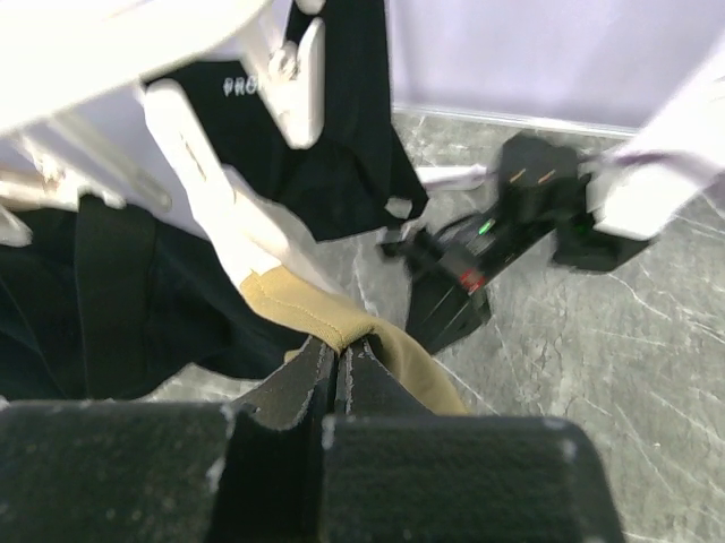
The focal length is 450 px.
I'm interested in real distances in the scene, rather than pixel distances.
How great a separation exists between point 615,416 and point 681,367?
0.313ft

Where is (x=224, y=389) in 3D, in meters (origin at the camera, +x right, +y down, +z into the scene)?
(-0.186, 0.158, 0.604)

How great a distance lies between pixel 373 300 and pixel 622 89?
1.620ft

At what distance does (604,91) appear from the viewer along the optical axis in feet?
2.214

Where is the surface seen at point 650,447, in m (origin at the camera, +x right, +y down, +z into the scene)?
(0.304, 0.182, 0.460)

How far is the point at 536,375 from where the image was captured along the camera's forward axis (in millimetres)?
521

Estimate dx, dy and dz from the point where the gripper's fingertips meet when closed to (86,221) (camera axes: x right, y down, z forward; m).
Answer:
(-0.155, -0.049, 0.108)

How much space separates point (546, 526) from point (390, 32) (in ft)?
2.699

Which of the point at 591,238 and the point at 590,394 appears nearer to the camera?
the point at 591,238

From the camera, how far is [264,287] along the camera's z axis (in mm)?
152

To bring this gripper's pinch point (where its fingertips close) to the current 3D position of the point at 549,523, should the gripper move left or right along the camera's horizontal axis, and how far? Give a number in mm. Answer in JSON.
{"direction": "right", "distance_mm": 18}

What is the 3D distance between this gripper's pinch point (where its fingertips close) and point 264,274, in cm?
3.4

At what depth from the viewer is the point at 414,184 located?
377 millimetres

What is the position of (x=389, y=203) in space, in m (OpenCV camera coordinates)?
(0.023, -0.059, 0.367)

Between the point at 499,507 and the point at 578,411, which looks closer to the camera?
the point at 499,507

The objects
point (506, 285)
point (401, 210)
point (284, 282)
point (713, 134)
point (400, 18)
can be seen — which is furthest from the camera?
point (400, 18)

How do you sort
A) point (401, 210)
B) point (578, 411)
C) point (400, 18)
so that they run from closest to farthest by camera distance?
point (401, 210) → point (578, 411) → point (400, 18)

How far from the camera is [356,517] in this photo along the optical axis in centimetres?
2.9

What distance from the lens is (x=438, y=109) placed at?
2.555 ft

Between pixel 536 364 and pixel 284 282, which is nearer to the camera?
pixel 284 282

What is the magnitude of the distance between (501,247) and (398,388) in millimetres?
348

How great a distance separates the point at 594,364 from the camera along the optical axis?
51.2 centimetres

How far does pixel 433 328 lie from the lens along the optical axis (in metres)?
0.392

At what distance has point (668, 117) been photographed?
0.992 feet

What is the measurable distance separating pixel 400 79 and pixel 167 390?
0.656 metres

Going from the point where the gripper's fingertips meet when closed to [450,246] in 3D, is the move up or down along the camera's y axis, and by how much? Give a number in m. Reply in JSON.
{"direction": "up", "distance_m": 0.044}

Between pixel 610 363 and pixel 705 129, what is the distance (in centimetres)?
30.7
